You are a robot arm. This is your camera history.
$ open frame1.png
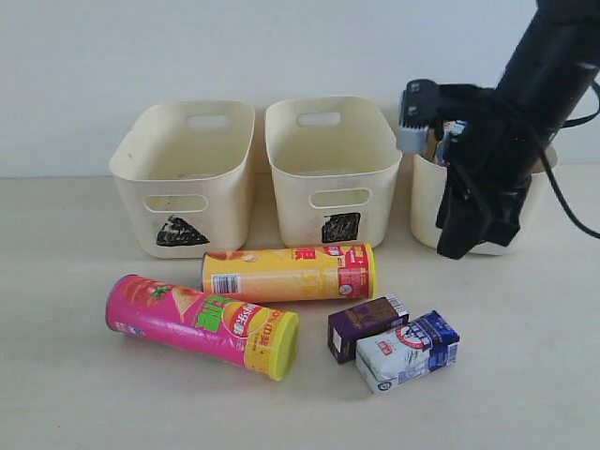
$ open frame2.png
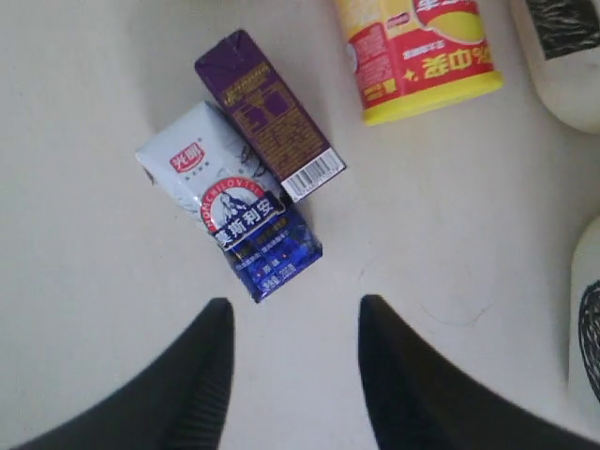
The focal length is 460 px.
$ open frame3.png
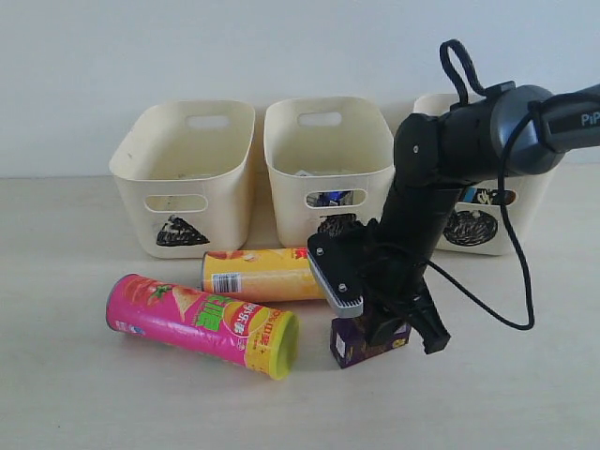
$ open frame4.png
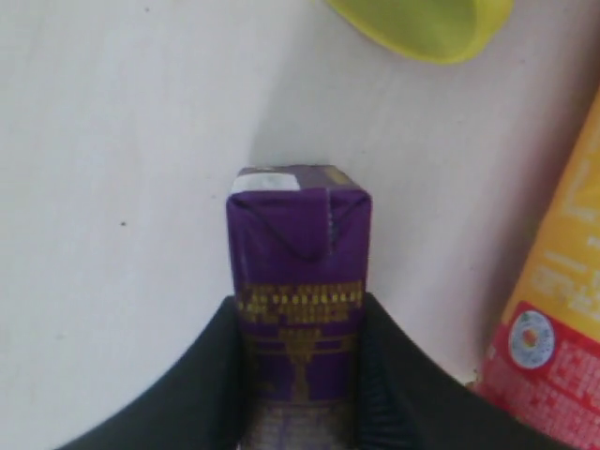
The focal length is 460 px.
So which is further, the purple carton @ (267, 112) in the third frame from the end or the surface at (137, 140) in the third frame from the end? the surface at (137, 140) in the third frame from the end
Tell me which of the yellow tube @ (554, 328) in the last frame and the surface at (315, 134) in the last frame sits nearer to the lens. the yellow tube @ (554, 328) in the last frame
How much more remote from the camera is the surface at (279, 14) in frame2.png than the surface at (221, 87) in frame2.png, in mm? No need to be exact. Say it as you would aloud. fifty-one millimetres
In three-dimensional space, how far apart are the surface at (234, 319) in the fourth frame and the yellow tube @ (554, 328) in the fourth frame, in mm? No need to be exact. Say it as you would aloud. seventy-two millimetres
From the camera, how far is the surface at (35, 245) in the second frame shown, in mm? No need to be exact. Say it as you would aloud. two hundred eighty millimetres
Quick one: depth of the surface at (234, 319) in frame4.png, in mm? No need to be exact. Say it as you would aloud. one hundred one millimetres
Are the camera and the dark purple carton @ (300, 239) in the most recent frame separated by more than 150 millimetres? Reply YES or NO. NO
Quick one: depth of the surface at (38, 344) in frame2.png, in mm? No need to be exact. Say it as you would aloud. two hundred eighty-four millimetres
